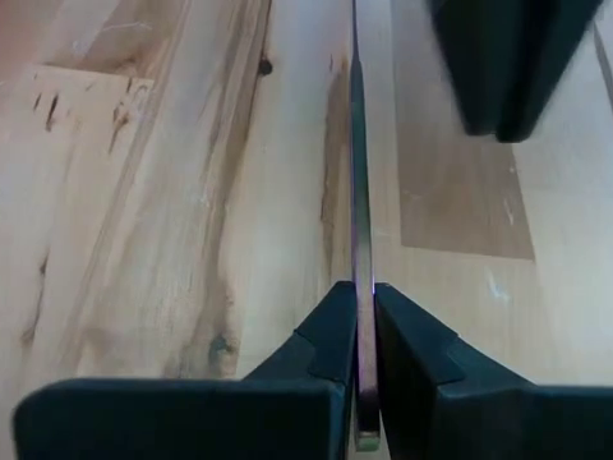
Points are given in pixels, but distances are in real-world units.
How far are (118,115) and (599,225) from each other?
160 mm

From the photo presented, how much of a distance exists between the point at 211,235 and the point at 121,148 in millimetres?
42

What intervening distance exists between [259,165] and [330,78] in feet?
0.152

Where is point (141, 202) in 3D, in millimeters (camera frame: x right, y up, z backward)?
(-48, 8, -121)

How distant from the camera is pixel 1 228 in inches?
4.46

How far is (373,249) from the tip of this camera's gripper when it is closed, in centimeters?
1.8

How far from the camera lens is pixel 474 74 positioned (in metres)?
0.089

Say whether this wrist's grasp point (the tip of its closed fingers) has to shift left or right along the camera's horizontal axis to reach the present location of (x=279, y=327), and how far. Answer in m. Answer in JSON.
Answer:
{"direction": "left", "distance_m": 0.021}

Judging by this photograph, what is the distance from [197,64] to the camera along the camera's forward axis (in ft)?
0.486

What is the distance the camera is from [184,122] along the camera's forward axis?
136 mm

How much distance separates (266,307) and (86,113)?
87mm

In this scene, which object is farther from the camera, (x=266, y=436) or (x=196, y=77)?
(x=196, y=77)

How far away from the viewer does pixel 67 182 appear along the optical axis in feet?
0.400

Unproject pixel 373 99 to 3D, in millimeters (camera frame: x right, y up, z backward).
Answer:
(24, 47, -147)

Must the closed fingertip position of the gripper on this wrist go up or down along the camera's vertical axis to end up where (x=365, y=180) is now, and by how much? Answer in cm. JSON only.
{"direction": "up", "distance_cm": 3.6}

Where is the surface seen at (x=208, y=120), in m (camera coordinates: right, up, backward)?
(-0.032, 0.036, -0.137)

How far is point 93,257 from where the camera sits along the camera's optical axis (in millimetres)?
112

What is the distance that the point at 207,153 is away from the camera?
5.13 inches

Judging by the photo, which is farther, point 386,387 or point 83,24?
point 83,24

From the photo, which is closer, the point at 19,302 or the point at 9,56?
the point at 19,302

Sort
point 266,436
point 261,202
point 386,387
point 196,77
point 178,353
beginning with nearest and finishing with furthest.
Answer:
point 266,436, point 386,387, point 178,353, point 261,202, point 196,77

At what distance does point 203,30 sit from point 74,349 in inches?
4.70

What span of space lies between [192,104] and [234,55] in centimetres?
2.8

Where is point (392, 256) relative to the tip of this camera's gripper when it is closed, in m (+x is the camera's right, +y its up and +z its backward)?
(0.011, 0.012, -0.010)

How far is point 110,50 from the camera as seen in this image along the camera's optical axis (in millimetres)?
148

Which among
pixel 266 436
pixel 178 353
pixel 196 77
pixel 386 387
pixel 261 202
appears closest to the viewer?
pixel 266 436

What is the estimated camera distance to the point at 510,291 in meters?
0.117
